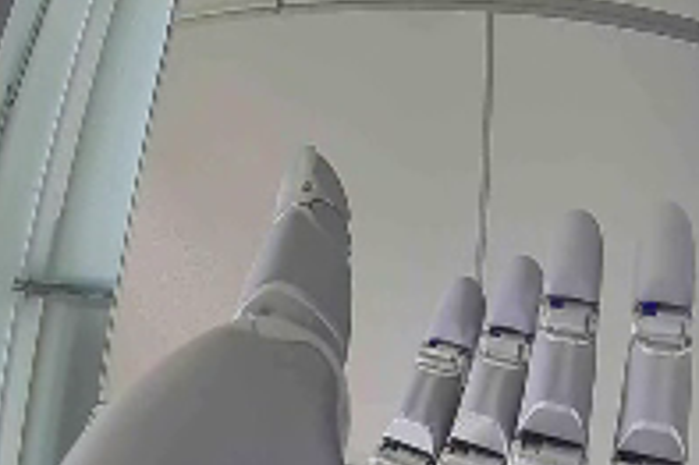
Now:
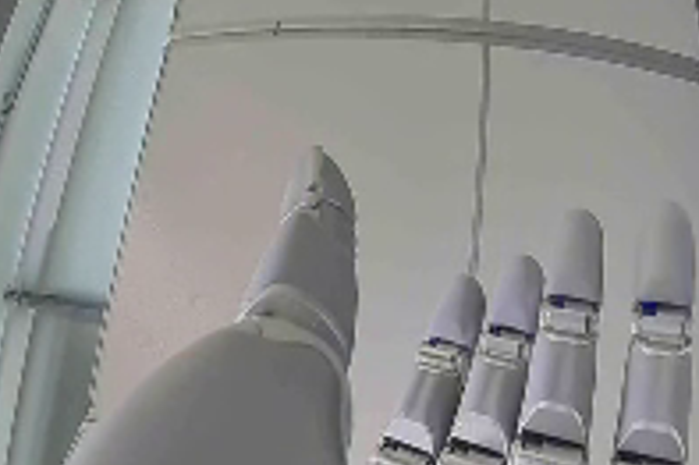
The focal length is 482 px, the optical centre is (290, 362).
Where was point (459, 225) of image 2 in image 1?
[467, 194]
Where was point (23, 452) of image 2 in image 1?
[35, 442]
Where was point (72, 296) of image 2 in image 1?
[80, 284]
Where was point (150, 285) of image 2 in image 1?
[159, 267]
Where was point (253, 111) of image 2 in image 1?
[257, 90]
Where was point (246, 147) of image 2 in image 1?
[251, 125]
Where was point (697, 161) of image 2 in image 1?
out of view
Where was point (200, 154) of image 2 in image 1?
[205, 134]
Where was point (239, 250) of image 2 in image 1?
[247, 228]
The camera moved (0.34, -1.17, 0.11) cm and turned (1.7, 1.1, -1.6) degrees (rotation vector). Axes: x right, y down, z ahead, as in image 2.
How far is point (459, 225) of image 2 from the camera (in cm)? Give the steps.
In image 1: (467, 194)
Lens distortion: too large to triangulate
Depth by eye ≈ 93.7 cm
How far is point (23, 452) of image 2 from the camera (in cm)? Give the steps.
In image 1: (35, 442)
Lens distortion: too large to triangulate
Depth by eye ≈ 199.6 cm
